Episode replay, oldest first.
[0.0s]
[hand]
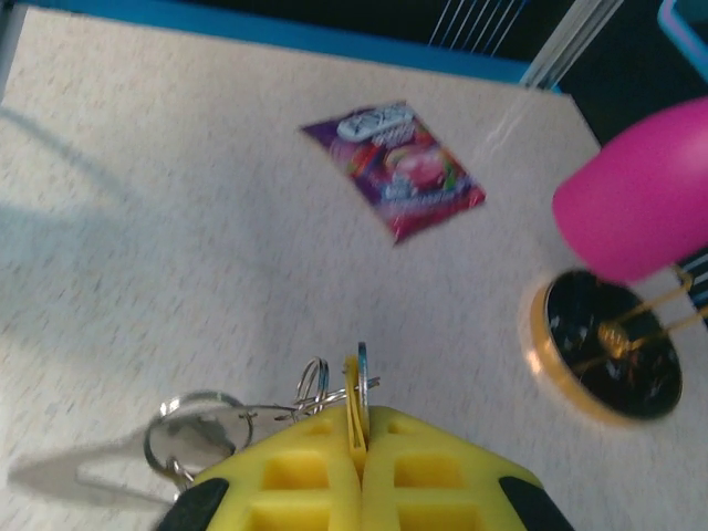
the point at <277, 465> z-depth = 7.0 cm
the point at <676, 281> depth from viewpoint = 51.5 cm
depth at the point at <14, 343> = 27.8 cm
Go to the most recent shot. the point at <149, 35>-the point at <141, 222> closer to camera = the point at <141, 222>
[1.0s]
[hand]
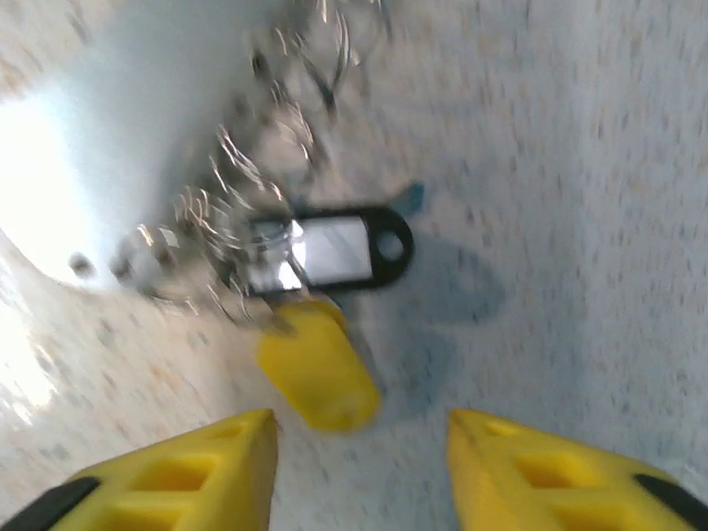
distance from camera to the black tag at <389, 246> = 11.7 cm
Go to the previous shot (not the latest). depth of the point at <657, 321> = 43.8 cm
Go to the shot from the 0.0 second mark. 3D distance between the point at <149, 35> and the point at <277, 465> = 51.9 cm
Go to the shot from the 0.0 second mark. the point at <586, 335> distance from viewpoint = 40.2 cm
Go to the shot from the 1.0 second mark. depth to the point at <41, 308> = 9.7 cm
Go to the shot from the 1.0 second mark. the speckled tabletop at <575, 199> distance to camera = 14.2 cm
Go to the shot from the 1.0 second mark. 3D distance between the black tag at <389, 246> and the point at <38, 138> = 8.3 cm
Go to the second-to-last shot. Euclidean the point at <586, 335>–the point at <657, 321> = 10.0 cm
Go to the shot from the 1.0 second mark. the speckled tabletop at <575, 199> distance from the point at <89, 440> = 15.7 cm
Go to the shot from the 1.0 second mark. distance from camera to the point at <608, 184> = 14.5 cm
